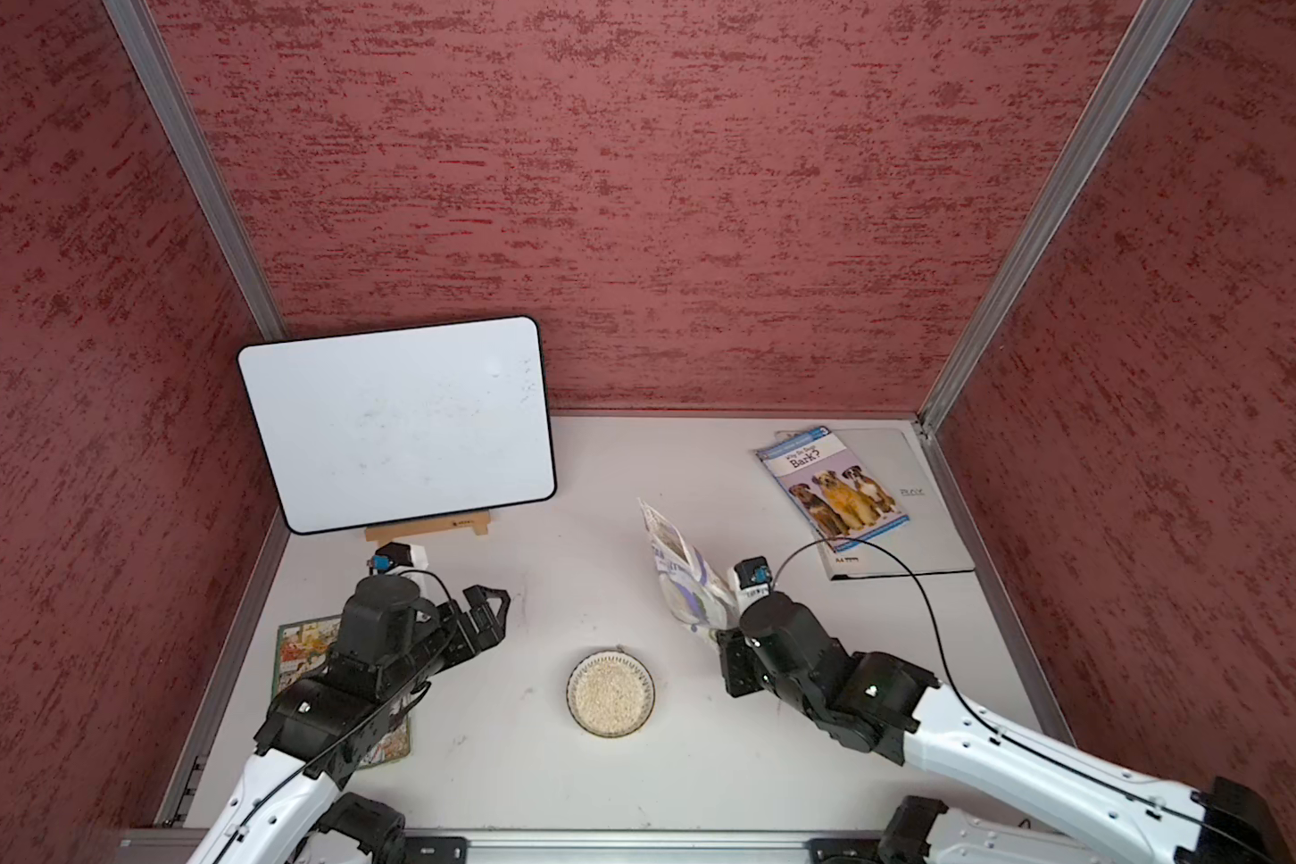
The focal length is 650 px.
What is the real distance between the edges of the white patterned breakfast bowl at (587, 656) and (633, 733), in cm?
11.4
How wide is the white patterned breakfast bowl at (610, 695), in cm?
11.7
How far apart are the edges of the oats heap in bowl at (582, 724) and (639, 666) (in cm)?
10.5
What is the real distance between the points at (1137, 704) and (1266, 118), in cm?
66.1
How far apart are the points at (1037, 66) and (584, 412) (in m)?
0.84
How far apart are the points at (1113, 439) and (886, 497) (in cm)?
31.5
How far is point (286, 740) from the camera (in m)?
0.51
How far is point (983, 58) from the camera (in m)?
0.80
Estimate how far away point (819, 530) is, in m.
1.04
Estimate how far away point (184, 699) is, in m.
0.89
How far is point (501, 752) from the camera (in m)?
0.84
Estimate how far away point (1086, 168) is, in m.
0.88
